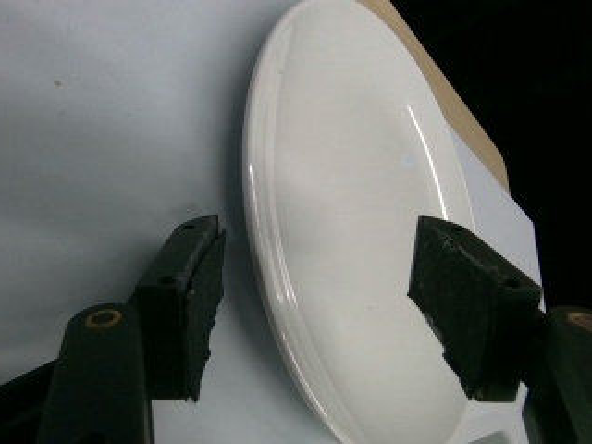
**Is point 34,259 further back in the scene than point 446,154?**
nope

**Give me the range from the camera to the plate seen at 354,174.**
Roughly 19 cm.

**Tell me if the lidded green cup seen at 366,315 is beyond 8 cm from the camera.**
The camera can't see the lidded green cup from here.

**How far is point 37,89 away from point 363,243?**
Close to 14 cm.

